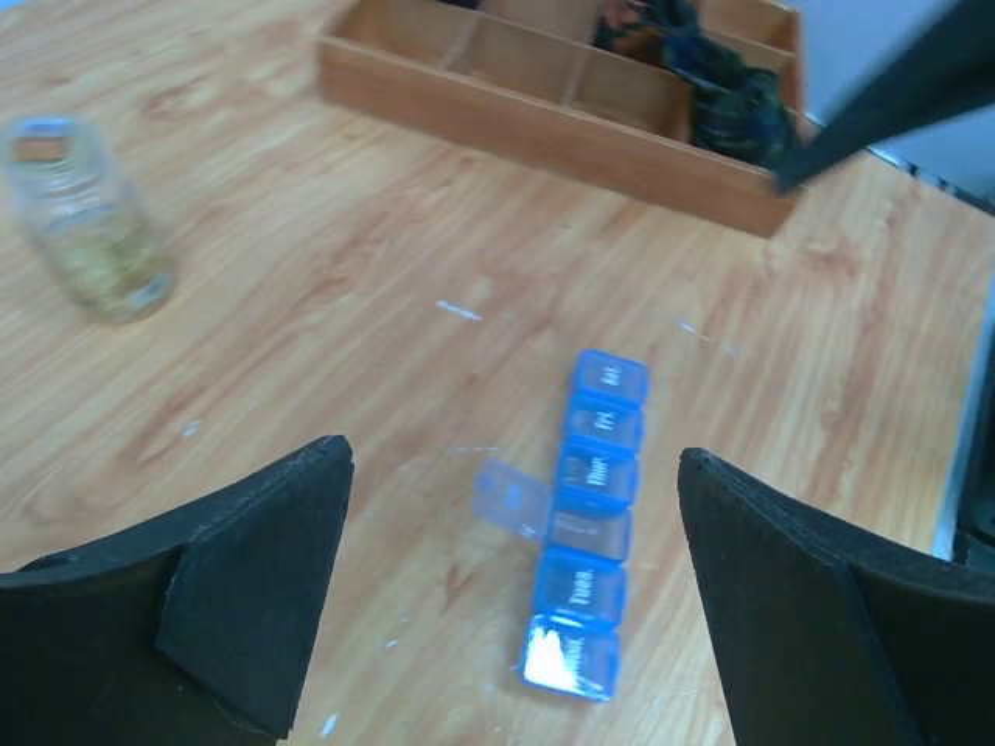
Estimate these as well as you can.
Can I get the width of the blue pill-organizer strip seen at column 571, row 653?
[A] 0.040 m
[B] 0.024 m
A
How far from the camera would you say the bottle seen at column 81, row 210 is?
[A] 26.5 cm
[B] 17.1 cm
A
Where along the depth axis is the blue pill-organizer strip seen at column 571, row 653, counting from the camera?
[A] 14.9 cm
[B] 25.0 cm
B
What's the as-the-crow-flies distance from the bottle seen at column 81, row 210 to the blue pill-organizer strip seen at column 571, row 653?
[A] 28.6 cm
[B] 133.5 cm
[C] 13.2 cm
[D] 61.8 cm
A
